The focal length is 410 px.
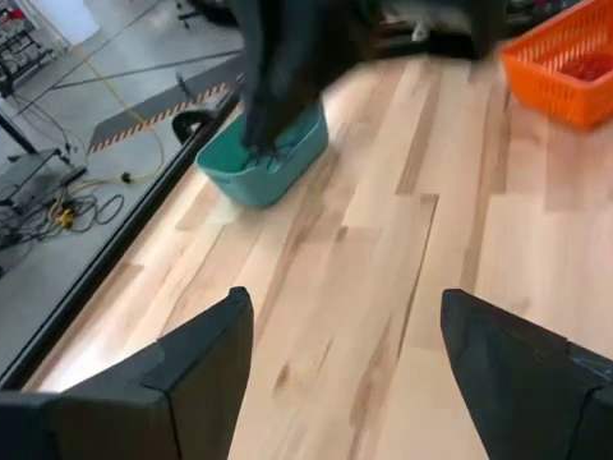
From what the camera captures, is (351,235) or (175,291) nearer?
(351,235)

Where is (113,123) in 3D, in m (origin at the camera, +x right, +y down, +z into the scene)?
(-1.555, -0.858, 3.336)

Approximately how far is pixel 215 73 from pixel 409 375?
3.354 metres

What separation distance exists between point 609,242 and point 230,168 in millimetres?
394

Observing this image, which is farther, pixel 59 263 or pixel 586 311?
pixel 59 263

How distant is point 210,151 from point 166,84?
336.4 cm

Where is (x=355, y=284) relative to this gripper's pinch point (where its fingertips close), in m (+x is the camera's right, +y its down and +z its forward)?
(0.031, 0.026, 0.243)

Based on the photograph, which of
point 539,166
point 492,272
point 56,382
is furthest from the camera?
point 56,382

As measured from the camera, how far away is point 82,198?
8.595ft

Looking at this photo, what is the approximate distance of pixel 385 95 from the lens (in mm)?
536

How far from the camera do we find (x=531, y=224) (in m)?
0.328

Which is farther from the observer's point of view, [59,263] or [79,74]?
[79,74]

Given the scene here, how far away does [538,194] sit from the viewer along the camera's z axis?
1.133 feet

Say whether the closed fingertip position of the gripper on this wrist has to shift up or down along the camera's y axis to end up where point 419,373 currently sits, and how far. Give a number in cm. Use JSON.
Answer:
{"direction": "down", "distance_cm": 7.8}

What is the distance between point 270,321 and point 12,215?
3.109m

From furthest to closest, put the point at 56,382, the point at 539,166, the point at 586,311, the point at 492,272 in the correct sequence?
the point at 56,382 > the point at 539,166 > the point at 492,272 > the point at 586,311

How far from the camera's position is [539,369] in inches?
2.63

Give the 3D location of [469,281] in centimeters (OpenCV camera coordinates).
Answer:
(12.5, 4.0, 31.4)

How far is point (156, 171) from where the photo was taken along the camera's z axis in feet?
8.171

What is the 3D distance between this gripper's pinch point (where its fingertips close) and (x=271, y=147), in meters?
0.126

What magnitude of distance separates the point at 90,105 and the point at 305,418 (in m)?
4.308

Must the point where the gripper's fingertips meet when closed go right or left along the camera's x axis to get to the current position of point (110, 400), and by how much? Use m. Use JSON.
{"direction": "left", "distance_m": 0.033}

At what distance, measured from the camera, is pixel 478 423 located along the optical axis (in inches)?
3.43

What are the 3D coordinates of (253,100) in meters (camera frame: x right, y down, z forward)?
(-0.027, -0.065, 0.209)

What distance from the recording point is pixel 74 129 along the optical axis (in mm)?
3554

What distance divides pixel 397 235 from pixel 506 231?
0.089m

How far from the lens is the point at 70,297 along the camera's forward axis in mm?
461
